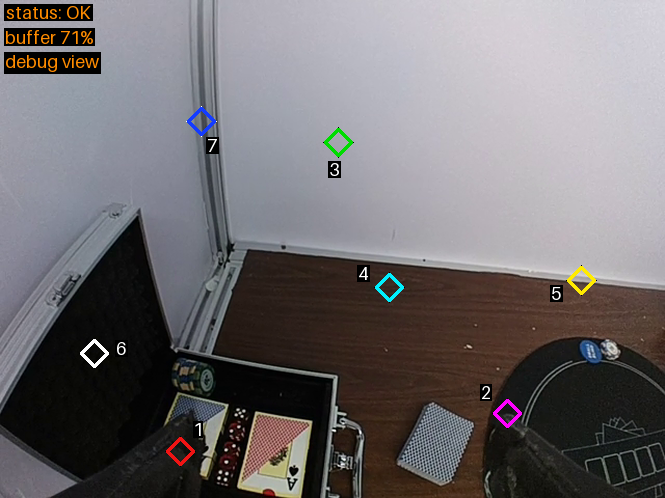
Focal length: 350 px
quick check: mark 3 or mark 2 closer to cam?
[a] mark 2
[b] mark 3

[a] mark 2

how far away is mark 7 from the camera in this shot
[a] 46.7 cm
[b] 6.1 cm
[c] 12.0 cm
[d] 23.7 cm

[a] 46.7 cm

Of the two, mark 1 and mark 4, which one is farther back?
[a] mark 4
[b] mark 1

[a] mark 4

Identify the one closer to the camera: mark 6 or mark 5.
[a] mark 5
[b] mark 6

[b] mark 6

